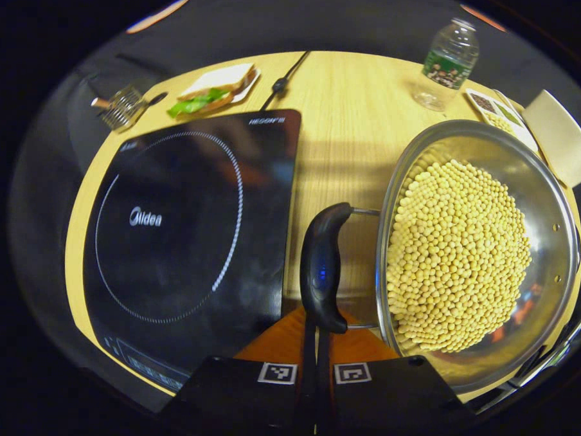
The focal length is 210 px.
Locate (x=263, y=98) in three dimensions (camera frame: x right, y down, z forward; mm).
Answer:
(-51, -224, 284)

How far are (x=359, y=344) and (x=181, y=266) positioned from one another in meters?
0.149

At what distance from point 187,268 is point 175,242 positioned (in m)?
0.029

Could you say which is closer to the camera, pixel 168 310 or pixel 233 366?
pixel 233 366

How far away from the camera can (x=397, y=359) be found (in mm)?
55

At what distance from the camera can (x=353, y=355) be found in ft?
0.229

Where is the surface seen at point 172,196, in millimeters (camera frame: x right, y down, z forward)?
(-119, -24, 178)

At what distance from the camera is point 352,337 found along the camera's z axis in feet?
0.284

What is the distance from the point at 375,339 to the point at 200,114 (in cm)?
40.8

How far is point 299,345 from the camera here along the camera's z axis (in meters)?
0.082

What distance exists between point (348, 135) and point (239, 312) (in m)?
0.246

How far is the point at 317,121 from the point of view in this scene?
0.800 feet

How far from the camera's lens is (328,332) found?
0.093m

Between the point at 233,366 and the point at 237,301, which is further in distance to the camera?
the point at 237,301

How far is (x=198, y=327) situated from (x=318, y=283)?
112 millimetres

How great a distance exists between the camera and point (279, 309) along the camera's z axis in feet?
0.438

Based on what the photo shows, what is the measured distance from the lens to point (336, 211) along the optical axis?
0.114 m

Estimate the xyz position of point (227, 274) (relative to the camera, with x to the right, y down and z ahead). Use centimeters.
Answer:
(-5.0, 4.9, 14.6)

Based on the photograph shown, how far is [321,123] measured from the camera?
24.2 cm

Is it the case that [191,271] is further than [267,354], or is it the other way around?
[191,271]

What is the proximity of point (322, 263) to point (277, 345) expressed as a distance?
5.5 centimetres
